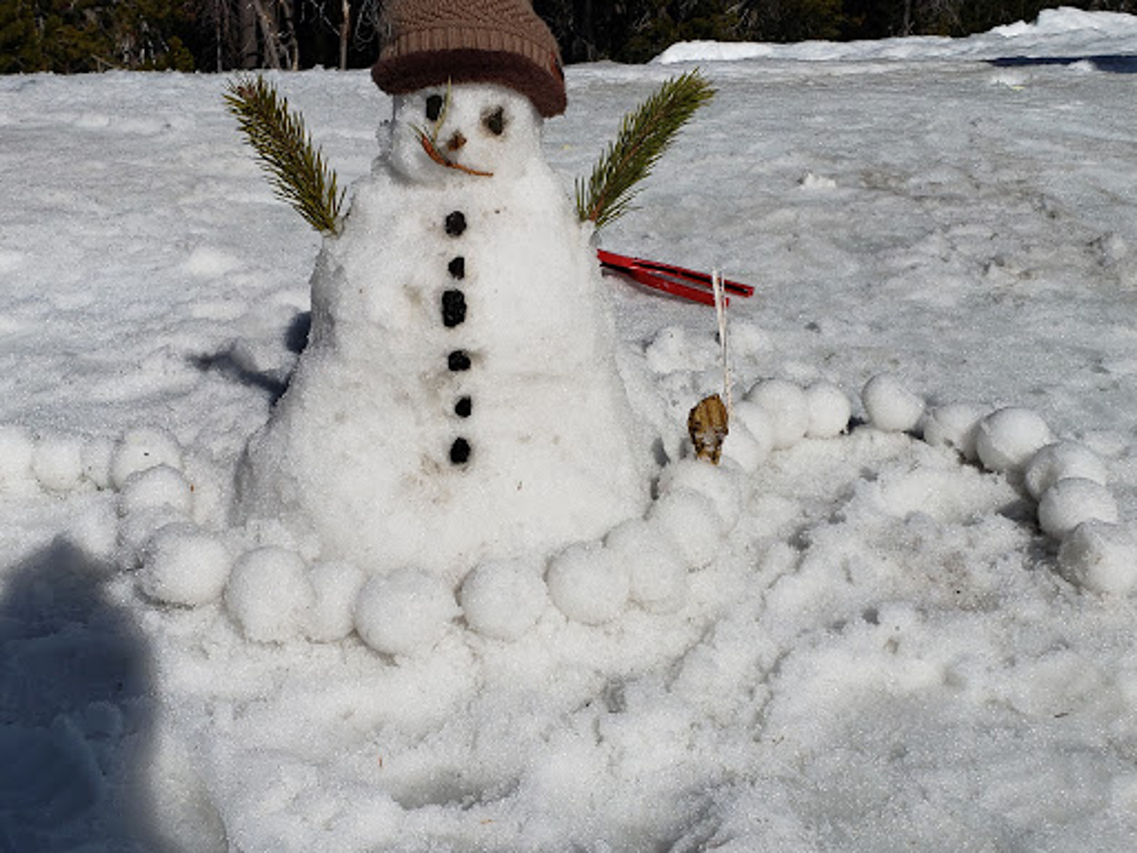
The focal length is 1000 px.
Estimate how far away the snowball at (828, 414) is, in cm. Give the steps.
Opposite edges: (823, 382), (823, 438)
Real span ≈ 14.8 cm
Span in the image = 438 − 382 = 56 px
Depth = focal length × real span ÷ span in the image = 1000 × 14.8 ÷ 56 = 264.3 cm
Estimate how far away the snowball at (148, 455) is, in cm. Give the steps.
Opposite edges: (108, 474), (181, 450)
Real span ≈ 18.0 cm
Span in the image = √((181 − 108)² + (474 − 450)²) = 77 px
Depth = focal length × real span ÷ span in the image = 1000 × 18.0 ÷ 77 = 233.8 cm
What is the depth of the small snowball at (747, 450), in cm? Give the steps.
Opposite edges: (729, 424), (765, 460)
Real span ≈ 12.2 cm
Span in the image = √((765 − 729)² + (460 − 424)²) = 51 px
Depth = focal length × real span ÷ span in the image = 1000 × 12.2 ÷ 51 = 239.2 cm
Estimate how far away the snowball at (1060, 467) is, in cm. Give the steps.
Opposite edges: (1023, 481), (1103, 463)
Real span ≈ 18.6 cm
Span in the image = √((1103 − 1023)² + (481 − 463)²) = 82 px
Depth = focal length × real span ÷ span in the image = 1000 × 18.6 ÷ 82 = 226.8 cm
